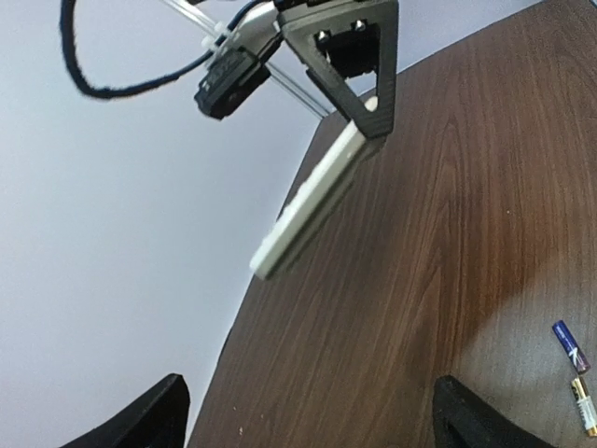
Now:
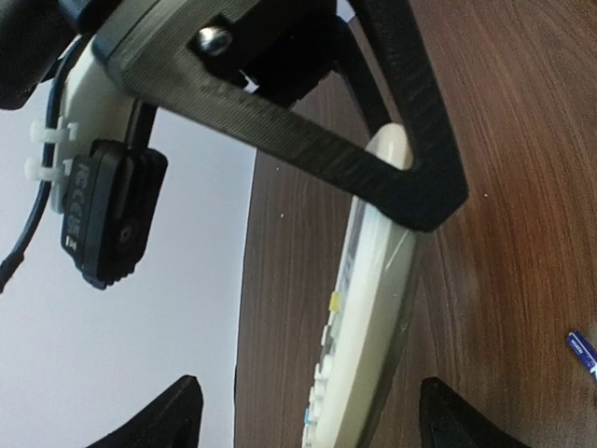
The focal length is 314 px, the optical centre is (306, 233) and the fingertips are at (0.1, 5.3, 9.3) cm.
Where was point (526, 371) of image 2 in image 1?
[514, 353]
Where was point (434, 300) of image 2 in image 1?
[447, 285]
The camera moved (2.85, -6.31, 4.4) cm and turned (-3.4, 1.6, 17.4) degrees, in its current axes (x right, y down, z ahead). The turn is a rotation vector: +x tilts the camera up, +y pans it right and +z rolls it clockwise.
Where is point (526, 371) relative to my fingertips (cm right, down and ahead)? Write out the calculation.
Same point in image 1: (514, 353)
Lens distortion: too large to triangulate
Depth ≈ 16.1 cm
Right of the camera ≈ 14.7 cm
Down from the camera ≈ 9.2 cm
From the fingertips = (right, down, depth) - fingertips = (14.7, 9.2, 16.1) - (0.1, 5.3, 9.3) = (14.6, 3.9, 6.8) cm
Would closing now pinch that exact spot? no
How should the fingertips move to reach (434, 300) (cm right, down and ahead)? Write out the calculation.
Same point in image 1: (447, 285)
Lens distortion: noticeable, but triangulation still works here
Without the rotation = (447, 285) rotated by (3.4, -1.6, -17.4) degrees = (442, 223)
Parallax in y = 223 - 300 = -77 px
Pixels from centre = 223 - 233 = -10 px
Depth = (focal length * move down - pixels from centre * move ahead) / parallax = (314 * (-6.31) - (-10) * 4.4) / (-77) = (-1981.34 - (-44)) / (-77) = -1937.34 / (-77) = 25.2 cm
Right of the camera ≈ 11.0 cm
Down from the camera ≈ 5.7 cm
From the fingertips = (right, down, depth) - fingertips = (11.0, 5.7, 25.2) - (0.1, 5.3, 9.3) = (10.9, 0.4, 15.9) cm
Would closing now pinch that exact spot? no
